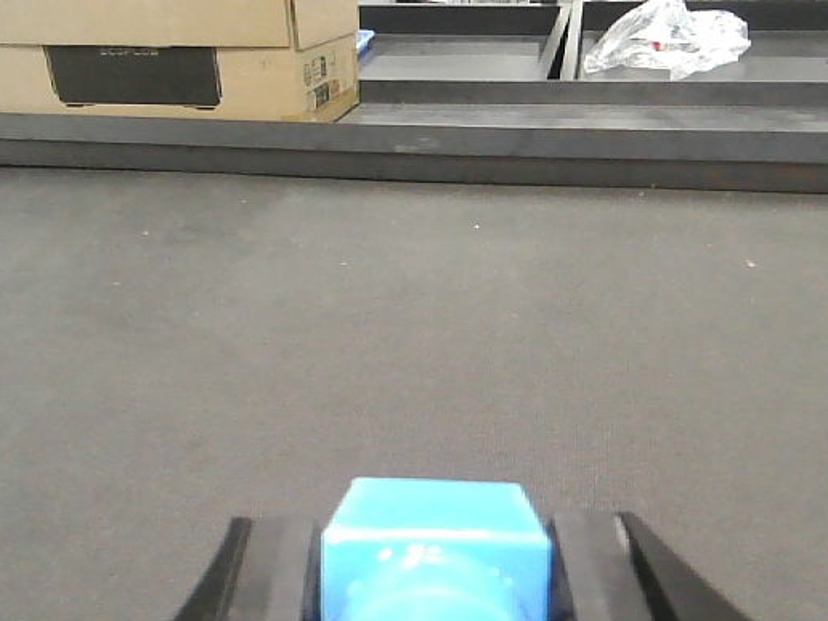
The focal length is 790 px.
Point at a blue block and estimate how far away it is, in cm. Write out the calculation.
Pixel: (434, 554)
Endpoints: (321, 614), (549, 620)
Apparent size = sqrt((549 - 321)**2 + (620 - 614)**2) = 228 px
True size ~ 2.9 cm
Depth = focal length * true size / apparent size = 790 * 2.9 / 228 = 10.0 cm
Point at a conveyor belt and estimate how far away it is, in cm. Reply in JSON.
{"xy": [430, 321], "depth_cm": 79.2}
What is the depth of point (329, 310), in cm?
81.6
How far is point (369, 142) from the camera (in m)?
1.039
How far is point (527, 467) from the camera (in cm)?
61.6
